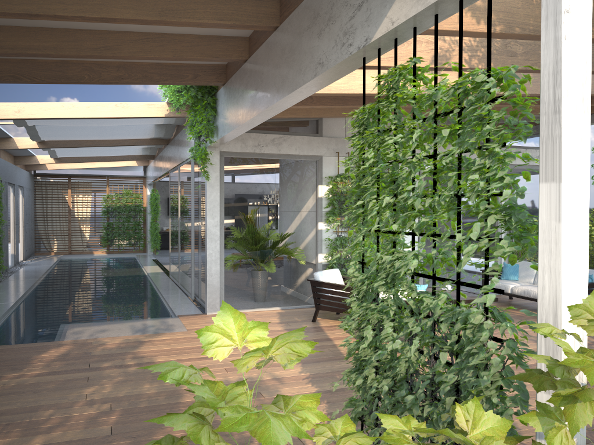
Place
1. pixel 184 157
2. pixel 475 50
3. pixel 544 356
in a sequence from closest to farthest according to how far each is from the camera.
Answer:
pixel 544 356 < pixel 475 50 < pixel 184 157

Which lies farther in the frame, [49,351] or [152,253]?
[152,253]

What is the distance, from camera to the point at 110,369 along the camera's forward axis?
5.41 m

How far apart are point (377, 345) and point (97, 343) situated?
453cm

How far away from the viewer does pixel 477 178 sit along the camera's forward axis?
2288mm

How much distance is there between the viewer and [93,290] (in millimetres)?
11375

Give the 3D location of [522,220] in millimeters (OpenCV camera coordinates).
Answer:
(927, -8, 2110)

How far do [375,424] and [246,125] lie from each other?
4.00m

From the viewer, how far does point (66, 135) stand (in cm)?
1151

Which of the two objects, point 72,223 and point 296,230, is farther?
point 72,223

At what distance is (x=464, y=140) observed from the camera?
2.46 metres

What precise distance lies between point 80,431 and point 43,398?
2.98 feet

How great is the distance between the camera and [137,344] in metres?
6.45

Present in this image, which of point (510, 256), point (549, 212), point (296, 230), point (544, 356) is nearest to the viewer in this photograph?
point (544, 356)

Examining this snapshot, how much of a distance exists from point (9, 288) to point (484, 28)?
35.5 ft

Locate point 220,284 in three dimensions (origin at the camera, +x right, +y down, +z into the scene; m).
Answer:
(-1.25, 1.02, 8.41)

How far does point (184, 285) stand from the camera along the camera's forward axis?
10.7 m

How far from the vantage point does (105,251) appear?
20470mm

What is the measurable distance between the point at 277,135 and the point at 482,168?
6518 millimetres

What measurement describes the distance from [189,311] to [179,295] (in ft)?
5.81

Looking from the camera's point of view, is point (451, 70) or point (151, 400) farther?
point (451, 70)

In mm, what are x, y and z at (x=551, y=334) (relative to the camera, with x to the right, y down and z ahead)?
(678, 299, 1368)

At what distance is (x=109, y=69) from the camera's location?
648cm
